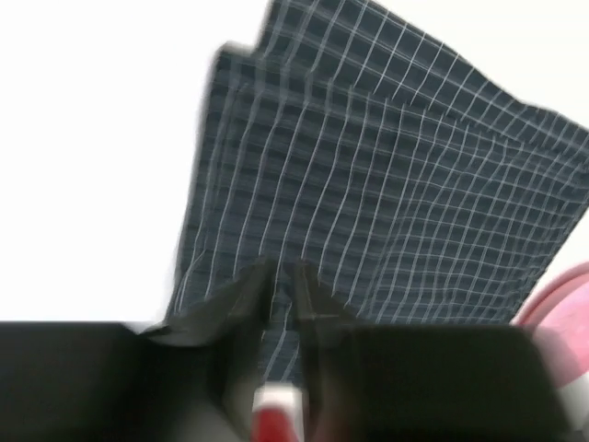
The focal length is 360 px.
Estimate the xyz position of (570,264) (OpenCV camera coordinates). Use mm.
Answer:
(342, 50, 444)

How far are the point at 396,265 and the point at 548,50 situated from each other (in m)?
0.219

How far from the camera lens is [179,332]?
71 millimetres

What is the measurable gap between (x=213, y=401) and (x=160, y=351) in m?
0.024

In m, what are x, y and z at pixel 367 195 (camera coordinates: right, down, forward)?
(0.059, -0.023, 0.290)

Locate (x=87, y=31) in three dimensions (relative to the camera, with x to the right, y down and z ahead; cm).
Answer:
(-11.4, -10.6, 19.6)

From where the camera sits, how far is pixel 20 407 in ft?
0.098

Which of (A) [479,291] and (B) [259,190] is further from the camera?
(A) [479,291]

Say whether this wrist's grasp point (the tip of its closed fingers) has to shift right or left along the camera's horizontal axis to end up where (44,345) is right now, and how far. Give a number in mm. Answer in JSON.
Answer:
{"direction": "left", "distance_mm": 17}

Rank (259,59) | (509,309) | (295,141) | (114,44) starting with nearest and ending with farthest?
(114,44), (259,59), (295,141), (509,309)

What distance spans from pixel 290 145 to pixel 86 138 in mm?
129

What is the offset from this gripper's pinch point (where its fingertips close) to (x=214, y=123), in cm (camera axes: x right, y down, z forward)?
(-4.6, -8.3, 8.8)

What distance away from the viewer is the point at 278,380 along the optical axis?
0.342 metres

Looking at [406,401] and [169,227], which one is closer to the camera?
[406,401]

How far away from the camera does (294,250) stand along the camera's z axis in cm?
28.9

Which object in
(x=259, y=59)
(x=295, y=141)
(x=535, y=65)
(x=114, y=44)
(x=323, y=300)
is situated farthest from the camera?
(x=535, y=65)

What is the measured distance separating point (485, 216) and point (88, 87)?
0.342 m

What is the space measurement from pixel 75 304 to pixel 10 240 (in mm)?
62

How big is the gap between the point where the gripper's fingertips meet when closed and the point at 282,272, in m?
0.146

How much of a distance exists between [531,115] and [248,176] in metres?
0.253

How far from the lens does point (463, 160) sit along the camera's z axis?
307 mm

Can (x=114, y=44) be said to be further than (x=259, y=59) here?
No

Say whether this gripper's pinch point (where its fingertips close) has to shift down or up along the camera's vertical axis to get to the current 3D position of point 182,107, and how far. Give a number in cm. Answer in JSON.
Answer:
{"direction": "up", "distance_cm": 9.1}

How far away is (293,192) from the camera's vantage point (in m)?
0.269

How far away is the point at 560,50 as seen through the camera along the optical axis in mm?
298

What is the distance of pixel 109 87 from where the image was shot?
0.211 metres

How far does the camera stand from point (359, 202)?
29.0 centimetres
